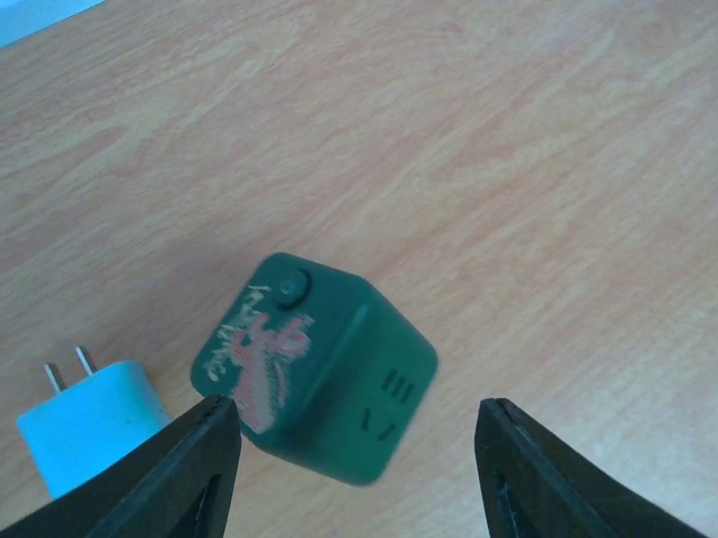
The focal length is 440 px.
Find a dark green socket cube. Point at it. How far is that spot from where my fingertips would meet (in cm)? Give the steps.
Where the fingertips would meet: pixel (358, 421), depth ≈ 9.5 cm
Dark green socket cube: pixel (325, 370), depth ≈ 12.1 cm
Ahead = object depth - fingertip depth = 12.1 - 9.5 = 2.6 cm
Right of the fingertips ≈ -0.9 cm
Down from the fingertips ≈ -0.5 cm
Distance = sqrt(ahead^2 + right^2 + down^2) = sqrt(2.6^2 + (-0.9)^2 + (-0.5)^2) = 2.8 cm
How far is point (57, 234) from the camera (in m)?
0.195
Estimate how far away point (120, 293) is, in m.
0.192
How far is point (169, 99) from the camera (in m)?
0.216
